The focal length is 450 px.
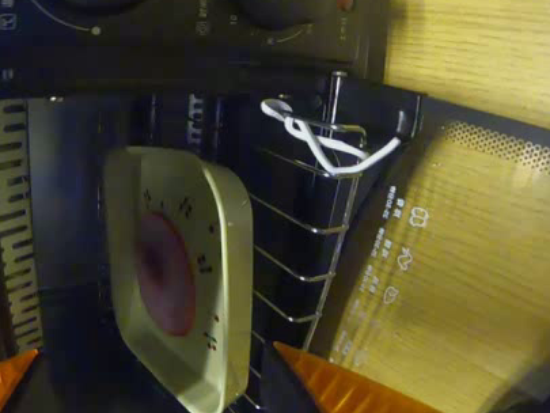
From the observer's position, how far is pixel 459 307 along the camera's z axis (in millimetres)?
183

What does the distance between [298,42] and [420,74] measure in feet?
0.228

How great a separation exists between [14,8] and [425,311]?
8.43 inches

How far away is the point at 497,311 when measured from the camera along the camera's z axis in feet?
0.550

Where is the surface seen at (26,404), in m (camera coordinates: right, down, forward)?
(-0.068, 0.070, 0.103)

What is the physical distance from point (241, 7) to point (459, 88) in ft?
0.357

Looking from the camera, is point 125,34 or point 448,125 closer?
point 125,34

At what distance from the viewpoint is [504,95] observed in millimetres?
166

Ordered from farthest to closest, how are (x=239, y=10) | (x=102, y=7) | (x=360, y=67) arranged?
(x=360, y=67) → (x=239, y=10) → (x=102, y=7)

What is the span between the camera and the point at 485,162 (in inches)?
6.46

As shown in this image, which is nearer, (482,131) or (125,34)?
(125,34)

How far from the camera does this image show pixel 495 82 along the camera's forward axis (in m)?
0.168

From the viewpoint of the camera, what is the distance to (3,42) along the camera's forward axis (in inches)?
3.64

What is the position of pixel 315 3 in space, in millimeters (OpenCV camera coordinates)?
(20, -85, 149)

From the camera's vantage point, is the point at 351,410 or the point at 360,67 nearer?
the point at 351,410

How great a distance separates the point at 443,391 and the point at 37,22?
0.796ft

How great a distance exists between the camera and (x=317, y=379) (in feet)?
0.411

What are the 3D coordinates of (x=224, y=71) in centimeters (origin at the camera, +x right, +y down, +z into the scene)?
(-1.6, -5.5, 14.9)

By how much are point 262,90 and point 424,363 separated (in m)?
0.166

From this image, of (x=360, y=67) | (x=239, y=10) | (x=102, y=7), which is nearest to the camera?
(x=102, y=7)

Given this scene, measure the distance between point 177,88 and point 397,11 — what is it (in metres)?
0.132

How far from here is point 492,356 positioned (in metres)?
0.170

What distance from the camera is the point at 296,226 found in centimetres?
20.7
